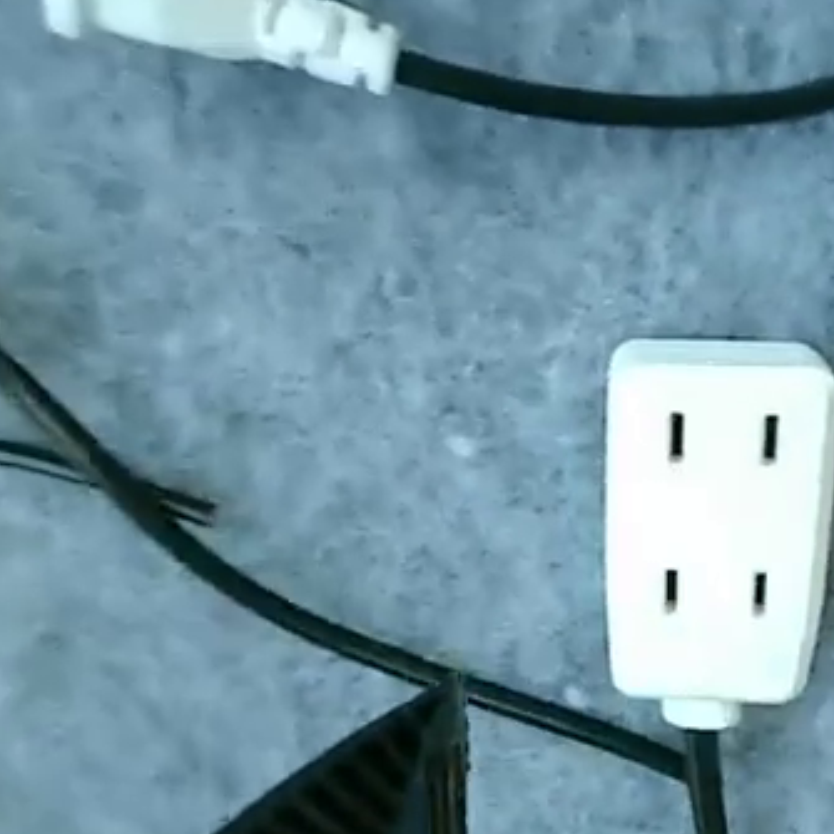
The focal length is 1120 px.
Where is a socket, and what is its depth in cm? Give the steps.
Pixel: (725, 526)
Edges: (606, 532), (830, 532)
Size in the image = 830 − 606 = 224 px
True size ≈ 3.0 cm
Distance = focal length × true size / size in the image = 1120 × 3.0 / 224 = 15.0 cm
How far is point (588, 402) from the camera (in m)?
0.163
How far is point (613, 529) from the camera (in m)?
0.154
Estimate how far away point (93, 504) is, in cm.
17.5
